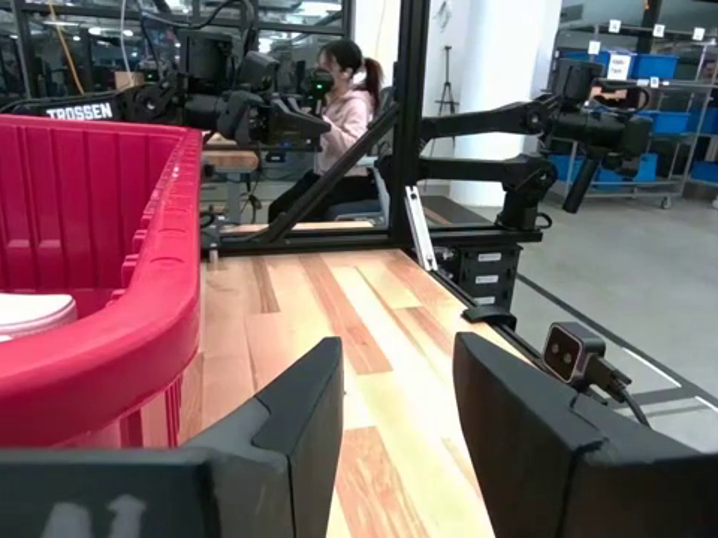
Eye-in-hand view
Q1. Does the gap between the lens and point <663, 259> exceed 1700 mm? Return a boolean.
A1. true

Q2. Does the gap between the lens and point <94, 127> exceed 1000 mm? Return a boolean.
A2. false

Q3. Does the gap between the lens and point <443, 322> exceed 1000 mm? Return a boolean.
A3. false

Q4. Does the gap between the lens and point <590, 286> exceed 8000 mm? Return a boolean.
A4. false

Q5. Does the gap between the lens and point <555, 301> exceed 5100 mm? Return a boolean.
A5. false

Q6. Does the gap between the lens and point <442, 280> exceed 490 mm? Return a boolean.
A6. true

